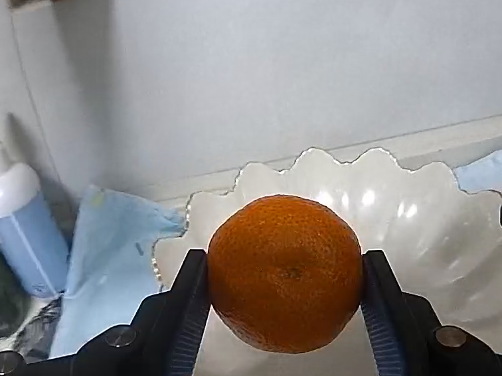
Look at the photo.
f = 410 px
I need to know which is nearer the camera, the white scalloped bowl at column 442, row 239 or the dish soap bottle at column 7, row 194. The dish soap bottle.
What would you say the width of the orange at column 283, row 260 is? ~4.1 cm.
Could you estimate how far the orange at column 283, row 260 is from the camera? ~9.9 cm.
